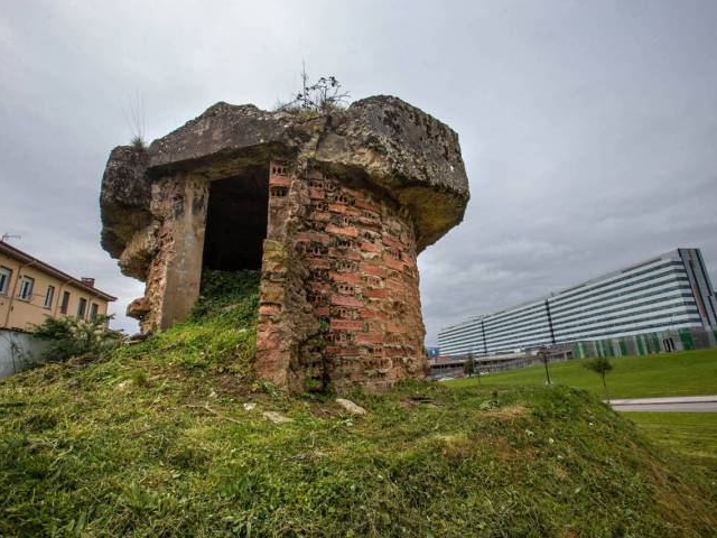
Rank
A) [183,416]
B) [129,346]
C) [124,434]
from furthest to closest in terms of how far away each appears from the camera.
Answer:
[129,346] → [183,416] → [124,434]

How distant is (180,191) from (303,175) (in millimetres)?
1981

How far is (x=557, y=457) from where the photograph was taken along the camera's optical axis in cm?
265

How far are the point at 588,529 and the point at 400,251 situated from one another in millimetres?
3498

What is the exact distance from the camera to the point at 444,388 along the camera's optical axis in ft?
15.1

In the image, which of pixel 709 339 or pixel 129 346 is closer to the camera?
pixel 129 346

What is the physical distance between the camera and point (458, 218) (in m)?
6.01

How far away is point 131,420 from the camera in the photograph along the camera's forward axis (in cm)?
226

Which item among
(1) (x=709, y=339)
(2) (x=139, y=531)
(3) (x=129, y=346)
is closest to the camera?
(2) (x=139, y=531)

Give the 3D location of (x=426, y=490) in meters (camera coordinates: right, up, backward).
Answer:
(0.33, -1.07, -1.84)

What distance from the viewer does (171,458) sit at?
1.80 m

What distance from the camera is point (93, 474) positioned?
1.58 m

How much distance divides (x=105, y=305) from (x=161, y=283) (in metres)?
24.3

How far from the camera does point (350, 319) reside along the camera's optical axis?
4.18 meters

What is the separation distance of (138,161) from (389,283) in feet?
13.4

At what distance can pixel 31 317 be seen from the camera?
1745cm

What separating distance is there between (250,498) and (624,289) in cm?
9659

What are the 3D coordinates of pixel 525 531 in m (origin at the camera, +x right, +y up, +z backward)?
(0.79, -1.24, -1.81)

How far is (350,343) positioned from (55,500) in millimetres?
2904

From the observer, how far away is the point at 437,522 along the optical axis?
1.68m

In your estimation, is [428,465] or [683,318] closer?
[428,465]

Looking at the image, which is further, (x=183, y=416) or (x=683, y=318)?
(x=683, y=318)

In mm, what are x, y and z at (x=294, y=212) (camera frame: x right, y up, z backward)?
(-719, 628, -4153)
